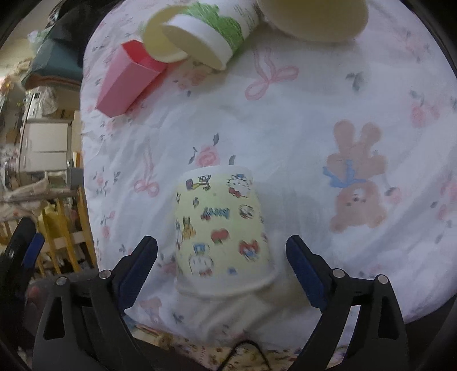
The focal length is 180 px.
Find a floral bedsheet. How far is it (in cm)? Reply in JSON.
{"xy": [345, 134], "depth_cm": 9.7}
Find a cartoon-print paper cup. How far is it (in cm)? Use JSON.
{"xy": [222, 251], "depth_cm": 8.5}
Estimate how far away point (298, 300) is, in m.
0.107
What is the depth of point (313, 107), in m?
0.107
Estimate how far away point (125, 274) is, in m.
0.071
